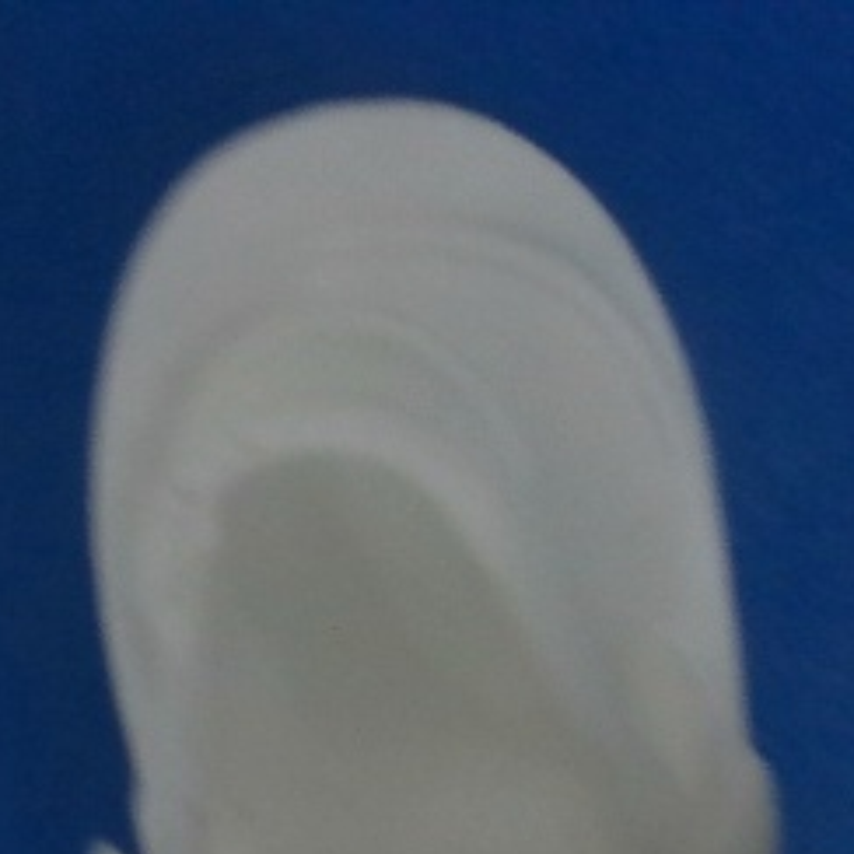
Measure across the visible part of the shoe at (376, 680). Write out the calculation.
Real span ≈ 5.6 cm
Opposite edges: (113, 680), (743, 680)
Span in the image = 743 − 113 = 630 px
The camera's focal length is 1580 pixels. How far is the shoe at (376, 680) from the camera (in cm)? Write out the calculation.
Distance = focal length × real span / span in the image = 1580 × 5.6 / 630 = 14.0 cm
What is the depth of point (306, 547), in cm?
13.5
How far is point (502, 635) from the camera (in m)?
0.136
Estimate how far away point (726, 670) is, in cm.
13.9
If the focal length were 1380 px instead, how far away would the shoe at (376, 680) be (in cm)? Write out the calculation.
Distance = focal length × real span / span in the image = 1380 × 5.6 / 630 = 12.3 cm
